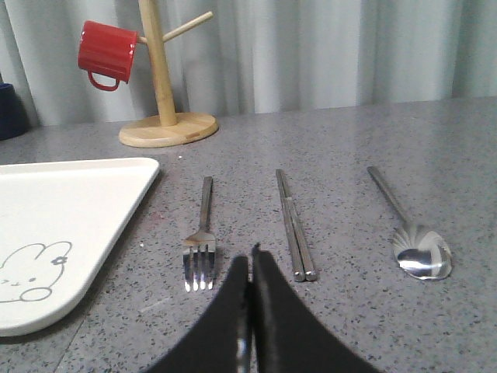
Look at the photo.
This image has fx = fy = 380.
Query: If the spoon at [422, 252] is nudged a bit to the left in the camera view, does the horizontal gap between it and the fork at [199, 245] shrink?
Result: yes
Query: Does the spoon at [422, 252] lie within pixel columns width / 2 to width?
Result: yes
